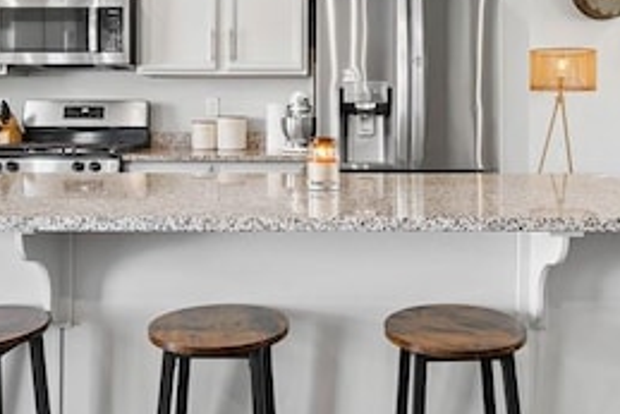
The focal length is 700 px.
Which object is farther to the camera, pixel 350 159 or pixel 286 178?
pixel 350 159

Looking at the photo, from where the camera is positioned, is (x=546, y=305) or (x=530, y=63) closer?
(x=546, y=305)

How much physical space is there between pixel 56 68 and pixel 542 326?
10.9ft

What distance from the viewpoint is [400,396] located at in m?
1.73

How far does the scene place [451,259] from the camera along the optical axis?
6.12 feet

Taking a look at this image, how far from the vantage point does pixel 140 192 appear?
6.30 feet

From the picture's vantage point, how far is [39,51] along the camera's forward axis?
384 centimetres

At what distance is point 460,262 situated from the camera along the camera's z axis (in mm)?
1866

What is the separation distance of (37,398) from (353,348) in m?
0.77

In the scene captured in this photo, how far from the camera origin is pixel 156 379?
6.26ft

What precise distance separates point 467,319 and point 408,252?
24 cm

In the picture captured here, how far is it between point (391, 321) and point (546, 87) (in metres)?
2.35

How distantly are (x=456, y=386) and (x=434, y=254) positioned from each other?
34 centimetres

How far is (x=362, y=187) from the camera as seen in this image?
2085 mm

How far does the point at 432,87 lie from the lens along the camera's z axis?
3477 mm

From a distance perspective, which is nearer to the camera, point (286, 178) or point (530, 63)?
point (286, 178)

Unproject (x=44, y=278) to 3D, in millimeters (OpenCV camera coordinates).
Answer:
(-668, 170, 1824)

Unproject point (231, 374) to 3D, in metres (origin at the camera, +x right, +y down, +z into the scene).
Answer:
(-0.20, 0.42, 1.89)

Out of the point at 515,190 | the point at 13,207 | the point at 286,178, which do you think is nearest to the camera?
the point at 13,207

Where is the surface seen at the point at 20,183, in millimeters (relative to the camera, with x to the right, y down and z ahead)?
(-903, -84, 2213)

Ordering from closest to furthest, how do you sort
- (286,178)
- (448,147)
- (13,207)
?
1. (13,207)
2. (286,178)
3. (448,147)

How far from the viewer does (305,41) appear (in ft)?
12.8

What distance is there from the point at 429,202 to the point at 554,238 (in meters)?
0.30
